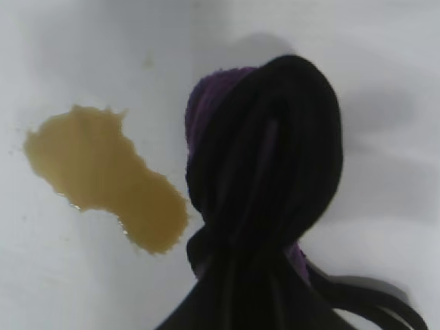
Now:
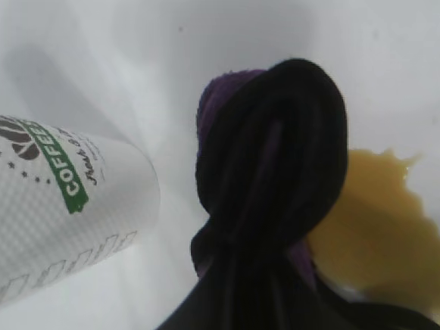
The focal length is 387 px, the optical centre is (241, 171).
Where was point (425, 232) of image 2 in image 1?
[142, 165]
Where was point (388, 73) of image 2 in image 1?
[104, 43]
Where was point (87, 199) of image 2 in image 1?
out of view
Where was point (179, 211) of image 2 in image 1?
out of view
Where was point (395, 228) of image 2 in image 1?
[125, 163]
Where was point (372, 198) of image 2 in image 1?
[108, 143]
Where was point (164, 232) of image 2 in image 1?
out of view
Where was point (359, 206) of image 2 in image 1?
[101, 149]
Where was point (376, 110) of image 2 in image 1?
[100, 73]
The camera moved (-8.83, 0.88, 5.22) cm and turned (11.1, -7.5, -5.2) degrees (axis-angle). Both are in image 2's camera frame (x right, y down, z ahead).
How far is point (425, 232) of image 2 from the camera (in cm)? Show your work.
In image 1: (142, 165)
Lens distortion: small
Corrected for the turn = (142, 165) rotated by (-11.1, 7.5, 5.2) degrees = (191, 233)
Disparity in x = 191 - 425 = -234 px
Pixels from centre = 191 - 241 = -50 px
Depth = (focal length * move right - pixels from centre * move ahead) / disparity = (387 * (-8.83) - (-50) * 5.22) / (-234) = (-3417.21 - (-261)) / (-234) = -3156.21 / (-234) = 13.5 cm
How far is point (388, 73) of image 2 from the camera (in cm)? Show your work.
In image 1: (104, 43)
Lens distortion: small
Corrected for the turn = (104, 43) rotated by (-11.1, 7.5, 5.2) degrees = (171, 116)
Disparity in x = 171 - 388 = -217 px
Pixels from centre = 171 - 241 = -70 px
Depth = (focal length * move right - pixels from centre * move ahead) / disparity = (387 * (-8.83) - (-70) * 5.22) / (-217) = (-3417.21 - (-365.4)) / (-217) = -3051.81 / (-217) = 14.1 cm
